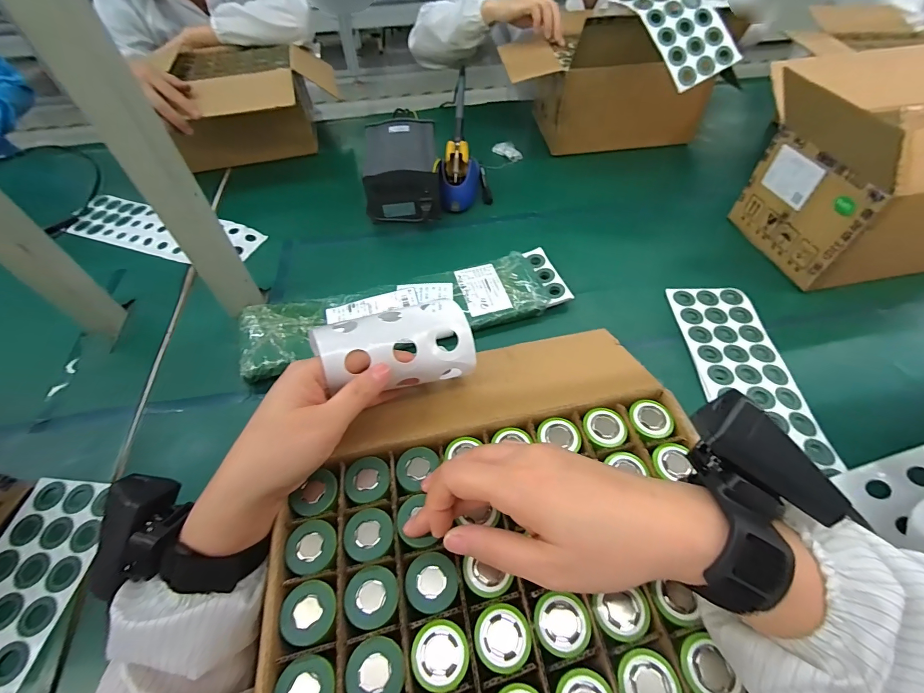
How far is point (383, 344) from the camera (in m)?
0.28
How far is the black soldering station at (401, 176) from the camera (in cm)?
73.0
